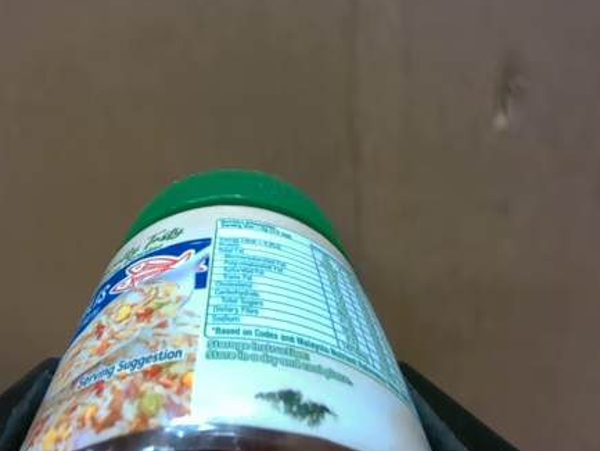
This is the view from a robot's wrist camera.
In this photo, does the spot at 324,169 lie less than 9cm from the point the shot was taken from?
no
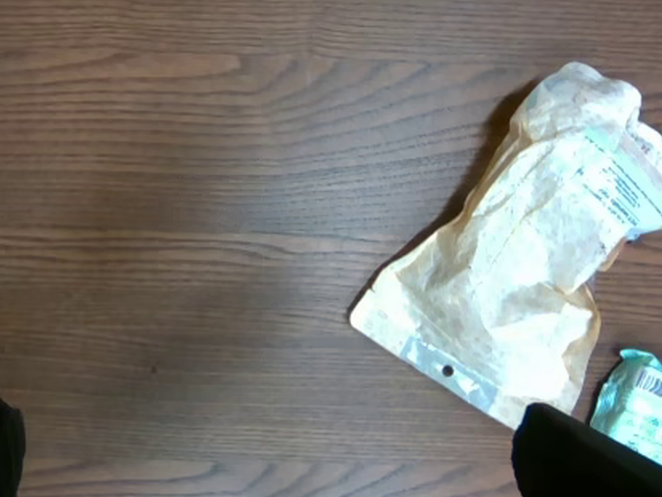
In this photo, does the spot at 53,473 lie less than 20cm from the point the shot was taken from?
no
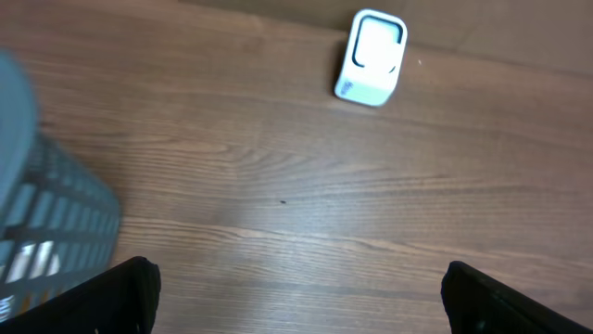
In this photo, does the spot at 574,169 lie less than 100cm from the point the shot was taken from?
yes
